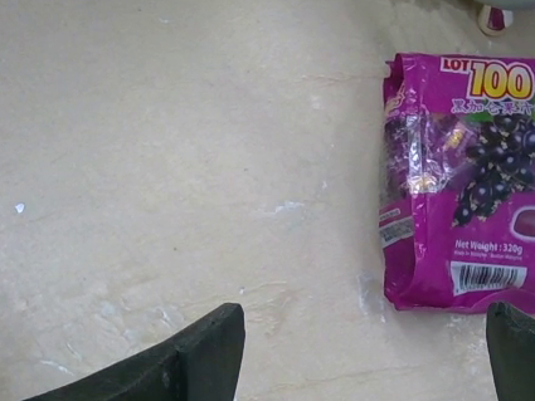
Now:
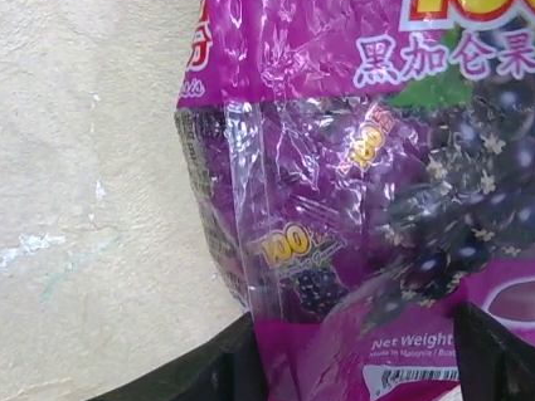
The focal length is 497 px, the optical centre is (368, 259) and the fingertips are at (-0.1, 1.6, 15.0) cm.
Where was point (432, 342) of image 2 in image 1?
[486, 248]
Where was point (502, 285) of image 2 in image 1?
[518, 211]
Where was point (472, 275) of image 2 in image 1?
[503, 204]
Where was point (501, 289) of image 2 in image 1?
[518, 214]
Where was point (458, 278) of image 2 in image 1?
[497, 204]
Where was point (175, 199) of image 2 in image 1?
[356, 193]
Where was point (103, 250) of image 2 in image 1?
[319, 213]
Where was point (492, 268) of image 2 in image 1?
[512, 201]
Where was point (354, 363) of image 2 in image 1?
[446, 255]
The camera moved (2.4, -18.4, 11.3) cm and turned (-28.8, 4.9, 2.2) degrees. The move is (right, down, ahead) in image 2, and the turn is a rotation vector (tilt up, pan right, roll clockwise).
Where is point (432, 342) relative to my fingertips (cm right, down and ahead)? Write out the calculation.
Match in image 1: (486, 248)
Lens distortion: small
Corrected for the turn = (486, 248) rotated by (28.8, -4.9, -2.2) degrees = (450, -31)
Shift in y = -31 - 342 = -373 px
Pixels from centre = -31 - 259 = -290 px
Depth = (focal length * move down - pixels from centre * move ahead) / shift = (497 * (-18.4) - (-290) * 11.3) / (-373) = (-9144.8 - (-3277)) / (-373) = -5867.8 / (-373) = 15.7 cm
Right of the camera = (x - centre x) * depth / focal length = (432 - 368) * 15.7 / 497 = 2.0 cm
Down from the camera = (y - centre y) * depth / focal length = (342 - 259) * 15.7 / 497 = 2.6 cm
Offset = (right, down, depth) - fingertips = (2.0, 2.6, 15.7) - (-0.1, 1.6, 15.0) = (2.1, 1.0, 0.7) cm
Between the fingers? maybe
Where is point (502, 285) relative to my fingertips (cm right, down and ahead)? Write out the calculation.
Match in image 1: (518, 211)
Lens distortion: small
Corrected for the turn = (518, 211) rotated by (28.8, -4.9, -2.2) degrees = (490, -82)
Shift in y = -82 - 285 = -367 px
Pixels from centre = -82 - 259 = -341 px
Depth = (focal length * move down - pixels from centre * move ahead) / shift = (497 * (-18.4) - (-341) * 11.3) / (-367) = (-9144.8 - (-3853.3)) / (-367) = -5291.5 / (-367) = 14.4 cm
Right of the camera = (x - centre x) * depth / focal length = (502 - 368) * 14.4 / 497 = 3.9 cm
Down from the camera = (y - centre y) * depth / focal length = (285 - 259) * 14.4 / 497 = 0.8 cm
Offset = (right, down, depth) - fingertips = (3.9, 0.8, 14.4) - (-0.1, 1.6, 15.0) = (4.0, -0.8, -0.6) cm
Between the fingers? maybe
